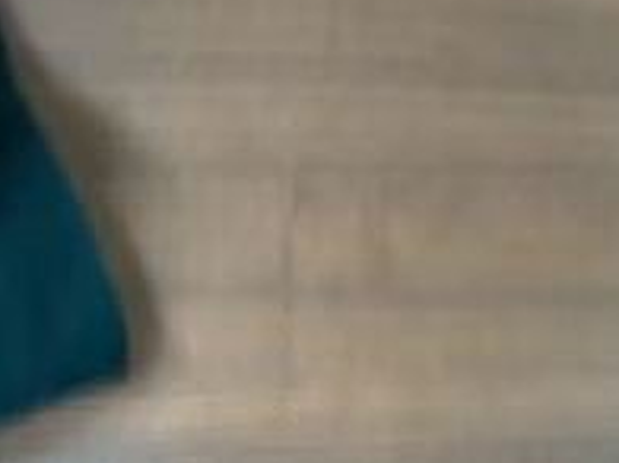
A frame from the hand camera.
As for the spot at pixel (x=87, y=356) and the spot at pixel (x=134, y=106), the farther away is the spot at pixel (x=134, y=106).
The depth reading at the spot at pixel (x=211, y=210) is 39 cm.
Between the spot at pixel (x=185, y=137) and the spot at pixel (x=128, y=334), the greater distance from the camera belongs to the spot at pixel (x=185, y=137).
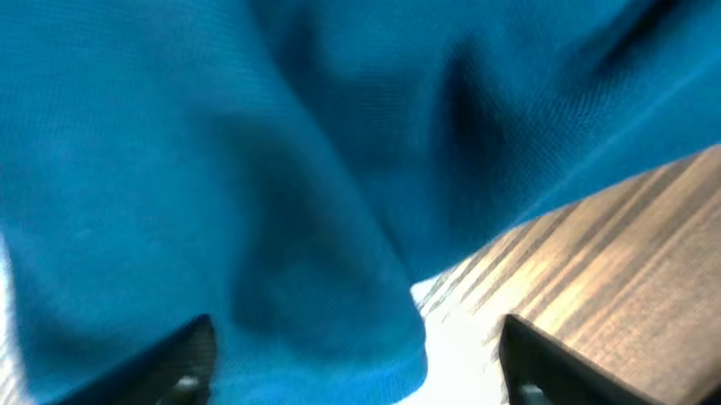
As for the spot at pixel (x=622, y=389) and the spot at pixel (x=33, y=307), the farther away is the spot at pixel (x=33, y=307).
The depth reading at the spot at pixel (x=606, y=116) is 12 cm.
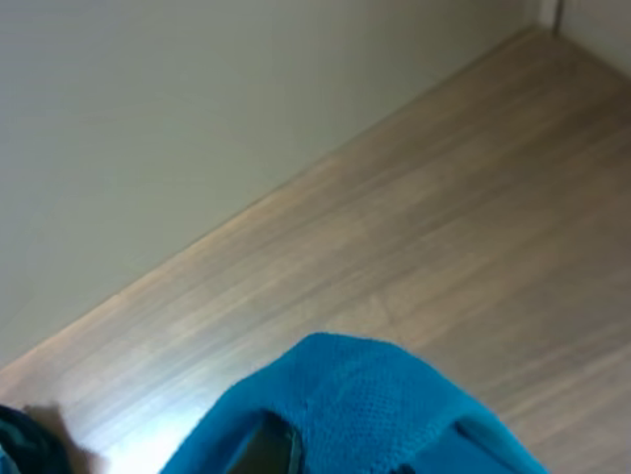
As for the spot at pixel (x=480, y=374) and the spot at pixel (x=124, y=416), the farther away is the spot at pixel (x=124, y=416).
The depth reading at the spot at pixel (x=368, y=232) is 68 cm.
